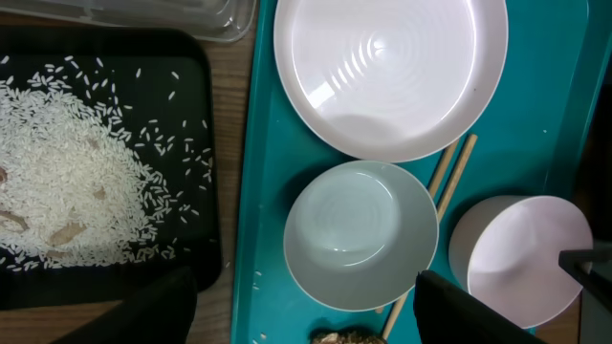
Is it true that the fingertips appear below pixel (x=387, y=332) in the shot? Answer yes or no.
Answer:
No.
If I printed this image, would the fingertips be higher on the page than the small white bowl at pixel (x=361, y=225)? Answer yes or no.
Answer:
No.
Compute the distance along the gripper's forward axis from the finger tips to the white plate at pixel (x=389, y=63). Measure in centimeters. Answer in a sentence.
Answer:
For the fingertips to be even with the white plate at pixel (x=389, y=63), the arm must advance 19.7 cm.
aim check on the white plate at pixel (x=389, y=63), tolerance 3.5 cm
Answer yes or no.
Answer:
no
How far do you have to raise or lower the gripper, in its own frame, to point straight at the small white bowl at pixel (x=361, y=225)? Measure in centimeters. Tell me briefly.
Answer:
Move 9.0 cm down.
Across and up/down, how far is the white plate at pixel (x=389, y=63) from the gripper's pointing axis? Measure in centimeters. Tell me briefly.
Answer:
Shift 6.8 cm right and 4.1 cm up.
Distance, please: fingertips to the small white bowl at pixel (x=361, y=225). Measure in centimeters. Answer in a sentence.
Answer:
The straight-line distance between the gripper tips and the small white bowl at pixel (x=361, y=225) is 18.7 cm.
